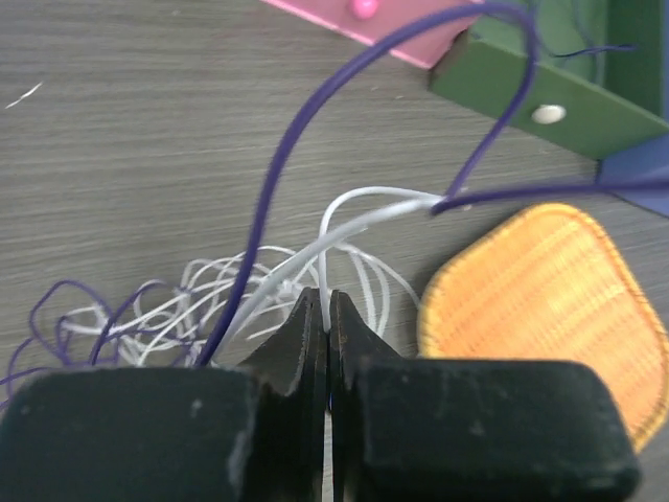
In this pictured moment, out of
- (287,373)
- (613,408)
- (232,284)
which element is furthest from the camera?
(232,284)

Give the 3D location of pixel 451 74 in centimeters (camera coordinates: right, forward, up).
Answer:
(8.8, 31.2, 13.7)

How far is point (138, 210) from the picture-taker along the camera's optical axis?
254mm

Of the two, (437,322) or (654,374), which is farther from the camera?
(654,374)

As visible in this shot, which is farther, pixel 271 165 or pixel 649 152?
pixel 649 152

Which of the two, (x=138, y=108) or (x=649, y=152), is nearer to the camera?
(x=138, y=108)

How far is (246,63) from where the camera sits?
0.962ft

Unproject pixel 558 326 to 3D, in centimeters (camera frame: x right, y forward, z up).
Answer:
(17.8, 32.4, -5.8)

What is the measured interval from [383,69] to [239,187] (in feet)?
0.505

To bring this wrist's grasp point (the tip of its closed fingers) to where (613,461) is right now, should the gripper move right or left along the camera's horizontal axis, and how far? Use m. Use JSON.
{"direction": "right", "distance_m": 0.024}

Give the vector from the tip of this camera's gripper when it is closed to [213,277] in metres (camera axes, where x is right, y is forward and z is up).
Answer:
(-0.074, 0.111, 0.003)

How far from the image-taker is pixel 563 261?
0.330m

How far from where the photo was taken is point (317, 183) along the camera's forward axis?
29.3 centimetres

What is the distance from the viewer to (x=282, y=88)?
0.979 feet

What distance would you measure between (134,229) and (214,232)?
48mm

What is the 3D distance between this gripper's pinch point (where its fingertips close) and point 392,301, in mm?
152

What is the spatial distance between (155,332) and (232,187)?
4.07 inches

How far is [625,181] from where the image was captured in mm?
347

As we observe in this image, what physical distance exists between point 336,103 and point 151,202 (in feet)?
0.496

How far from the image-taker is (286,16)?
31.0 centimetres

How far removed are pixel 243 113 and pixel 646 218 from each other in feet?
1.245

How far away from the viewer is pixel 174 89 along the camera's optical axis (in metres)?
0.274

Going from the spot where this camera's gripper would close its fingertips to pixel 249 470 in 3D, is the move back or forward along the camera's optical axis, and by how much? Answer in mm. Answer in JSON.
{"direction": "back", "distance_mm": 113}

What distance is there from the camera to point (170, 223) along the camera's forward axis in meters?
0.259

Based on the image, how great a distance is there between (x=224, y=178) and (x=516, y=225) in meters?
0.216

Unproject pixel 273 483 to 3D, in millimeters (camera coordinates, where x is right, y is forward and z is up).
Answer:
(-8, 51, -29)

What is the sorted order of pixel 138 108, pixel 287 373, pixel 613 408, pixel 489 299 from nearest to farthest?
pixel 613 408
pixel 287 373
pixel 138 108
pixel 489 299
